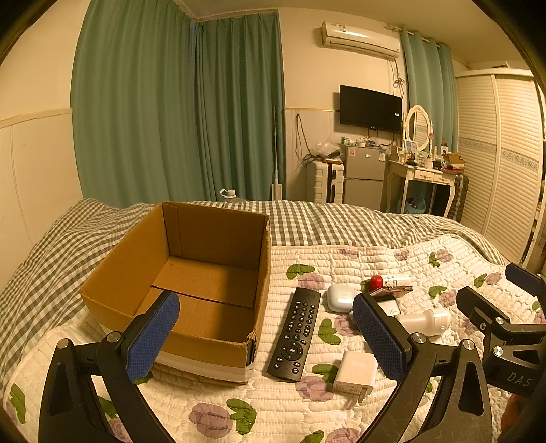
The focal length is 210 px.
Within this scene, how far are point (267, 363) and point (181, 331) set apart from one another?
12.1 cm

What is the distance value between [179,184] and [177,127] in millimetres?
511

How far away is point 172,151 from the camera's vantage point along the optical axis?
149.5cm

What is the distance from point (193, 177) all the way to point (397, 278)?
204.6 centimetres

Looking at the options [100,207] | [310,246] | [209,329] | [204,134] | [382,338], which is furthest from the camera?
[204,134]

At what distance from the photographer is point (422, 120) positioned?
155.9 centimetres

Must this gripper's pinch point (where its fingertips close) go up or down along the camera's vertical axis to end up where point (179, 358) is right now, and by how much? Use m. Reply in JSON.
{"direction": "down", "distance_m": 0.082}

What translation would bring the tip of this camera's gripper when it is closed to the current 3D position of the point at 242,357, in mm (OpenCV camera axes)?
(-17, 64, 13)

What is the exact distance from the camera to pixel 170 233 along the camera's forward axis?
34.3cm

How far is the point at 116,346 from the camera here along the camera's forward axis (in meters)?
0.056

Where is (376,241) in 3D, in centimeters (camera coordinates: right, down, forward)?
(24.5, 1.9, 41.3)

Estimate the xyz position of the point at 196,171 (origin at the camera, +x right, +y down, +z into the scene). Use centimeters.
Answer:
(-72.1, -65.6, 206.7)

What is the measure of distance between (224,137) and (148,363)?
229.6cm

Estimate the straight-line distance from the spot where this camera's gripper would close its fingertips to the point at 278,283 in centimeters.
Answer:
21.5

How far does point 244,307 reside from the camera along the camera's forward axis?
0.290m

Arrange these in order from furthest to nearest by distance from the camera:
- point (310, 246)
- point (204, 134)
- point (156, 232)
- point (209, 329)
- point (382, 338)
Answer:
point (204, 134) > point (310, 246) > point (156, 232) > point (209, 329) > point (382, 338)

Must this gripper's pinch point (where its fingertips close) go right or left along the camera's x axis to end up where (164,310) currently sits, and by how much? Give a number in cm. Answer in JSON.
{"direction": "left", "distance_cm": 4.7}

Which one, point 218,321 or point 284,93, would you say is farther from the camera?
point 284,93

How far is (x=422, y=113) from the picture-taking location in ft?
4.965

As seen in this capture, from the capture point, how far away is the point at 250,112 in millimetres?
1911

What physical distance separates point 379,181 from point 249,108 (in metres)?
1.479

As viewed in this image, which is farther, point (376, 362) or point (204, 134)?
point (204, 134)

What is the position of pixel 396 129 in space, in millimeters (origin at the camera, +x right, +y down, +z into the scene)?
(1410, -1112, 1709)

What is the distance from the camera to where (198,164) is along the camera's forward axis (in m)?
2.096

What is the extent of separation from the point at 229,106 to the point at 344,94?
1200mm

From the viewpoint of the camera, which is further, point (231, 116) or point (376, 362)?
point (231, 116)

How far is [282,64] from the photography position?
1.625 metres
